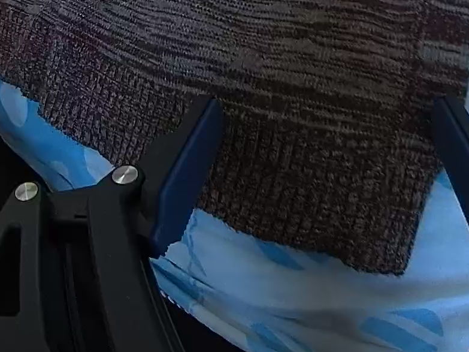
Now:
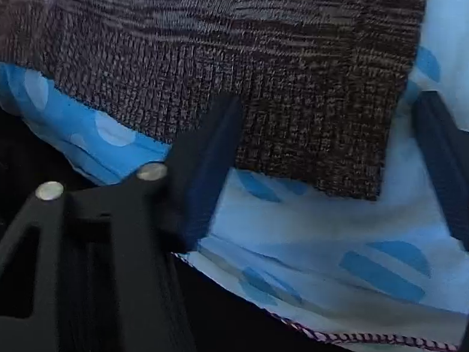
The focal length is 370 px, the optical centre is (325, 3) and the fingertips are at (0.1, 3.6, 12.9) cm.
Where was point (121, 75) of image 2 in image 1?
[119, 116]
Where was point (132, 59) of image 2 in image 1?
[133, 101]
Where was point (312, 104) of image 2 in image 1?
[347, 183]
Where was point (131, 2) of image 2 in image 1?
[133, 33]
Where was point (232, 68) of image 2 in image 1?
[257, 133]
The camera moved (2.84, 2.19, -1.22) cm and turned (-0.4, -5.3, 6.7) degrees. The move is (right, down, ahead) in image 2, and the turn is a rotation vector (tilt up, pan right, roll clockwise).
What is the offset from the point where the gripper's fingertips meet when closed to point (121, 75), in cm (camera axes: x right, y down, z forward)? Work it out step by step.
Match in image 1: (119, 116)
Lens distortion: large, but it has little effect on this depth
Corrected for the turn = (119, 116) rotated by (0.4, 5.3, -6.7) degrees = (176, 129)
Disparity in x = 176 − 121 = 55 px
Pixels from centre = 176 − 325 = -149 px
Depth = (focal length × move right − pixels from centre × move ahead) / disparity = (370 × 2.84 − (-149) × (-1.22)) / 55 = (1050.8 − 181.78) / 55 = 869.02 / 55 = 15.8 cm
Right of the camera ≈ -9.9 cm
Down from the camera ≈ 3.5 cm
Offset = (right, down, depth) − fingertips = (-9.9, 3.5, 15.8) − (0.1, 3.6, 12.9) = (-10.0, -0.1, 2.9) cm
Between the fingers? no
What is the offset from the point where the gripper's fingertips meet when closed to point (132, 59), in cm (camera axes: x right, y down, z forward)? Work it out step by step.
Match in image 1: (133, 101)
Lens distortion: large, but it has little effect on this depth
Corrected for the turn = (133, 101) rotated by (0.4, 5.3, -6.7) degrees = (187, 113)
Disparity in x = 187 − 132 = 55 px
Pixels from centre = 187 − 325 = -138 px
Depth = (focal length × move right − pixels from centre × move ahead) / disparity = (370 × 2.84 − (-138) × (-1.22)) / 55 = (1050.8 − 168.36) / 55 = 882.44 / 55 = 16.0 cm
Right of the camera ≈ -9.3 cm
Down from the camera ≈ 2.7 cm
Offset = (right, down, depth) − fingertips = (-9.3, 2.7, 16.0) − (0.1, 3.6, 12.9) = (-9.4, -0.9, 3.1) cm
Between the fingers? no
